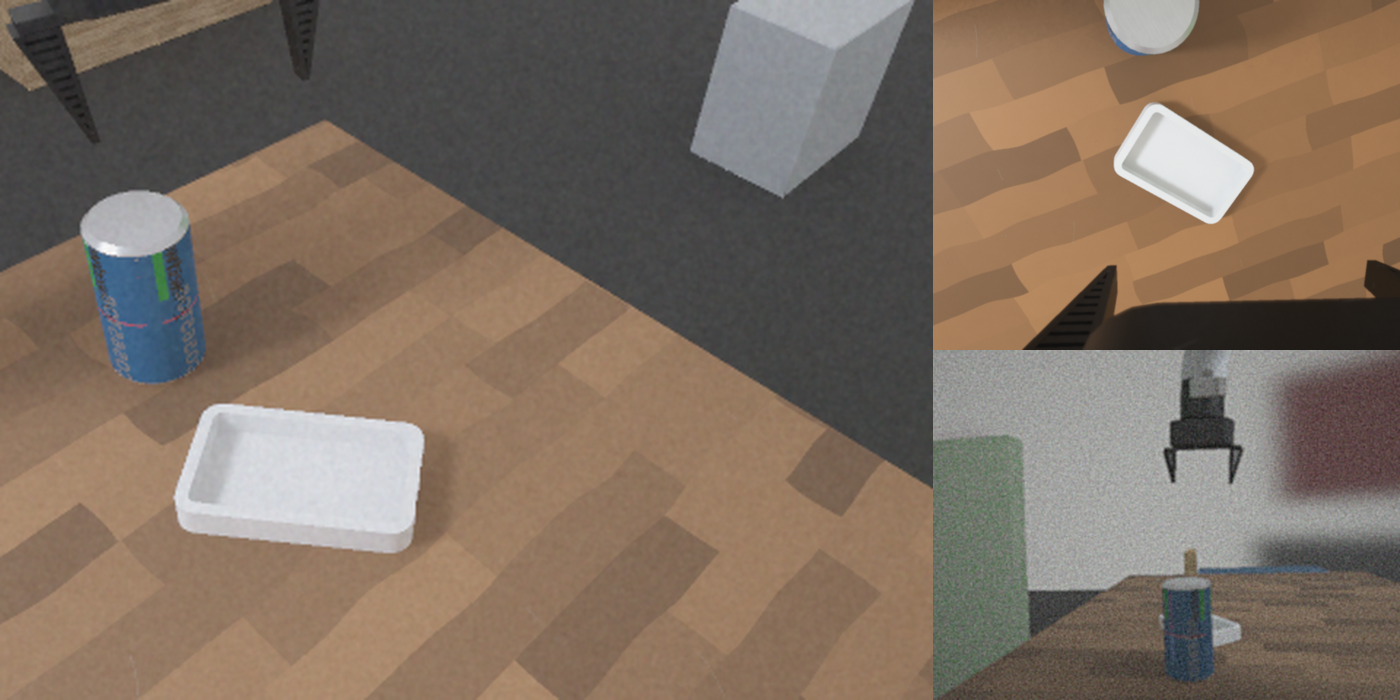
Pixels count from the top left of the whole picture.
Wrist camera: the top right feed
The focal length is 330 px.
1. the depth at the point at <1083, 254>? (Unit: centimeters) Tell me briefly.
The camera is separated from the point at <1083, 254> by 41.5 cm.
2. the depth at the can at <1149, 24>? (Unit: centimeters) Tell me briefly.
The camera is separated from the can at <1149, 24> by 22.9 cm.
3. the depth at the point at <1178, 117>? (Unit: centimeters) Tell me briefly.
The camera is separated from the point at <1178, 117> by 35.6 cm.
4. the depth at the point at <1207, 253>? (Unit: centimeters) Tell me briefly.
The camera is separated from the point at <1207, 253> by 44.3 cm.
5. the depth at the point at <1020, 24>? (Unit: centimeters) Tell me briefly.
The camera is separated from the point at <1020, 24> by 32.4 cm.
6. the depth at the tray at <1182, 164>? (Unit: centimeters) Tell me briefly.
The camera is separated from the tray at <1182, 164> by 39.3 cm.
